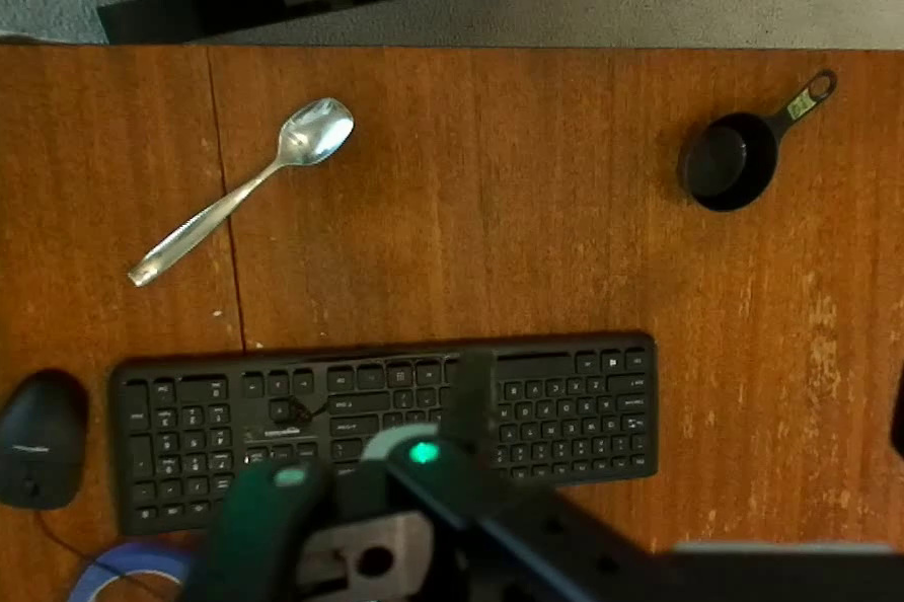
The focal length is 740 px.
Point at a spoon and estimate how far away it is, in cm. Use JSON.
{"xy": [253, 183], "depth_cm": 57.1}
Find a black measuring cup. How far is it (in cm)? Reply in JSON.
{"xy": [729, 163], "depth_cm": 67.5}
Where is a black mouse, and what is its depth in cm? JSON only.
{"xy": [39, 438], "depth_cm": 54.2}
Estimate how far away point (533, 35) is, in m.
1.307
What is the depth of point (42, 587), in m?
0.586
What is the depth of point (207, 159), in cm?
56.3
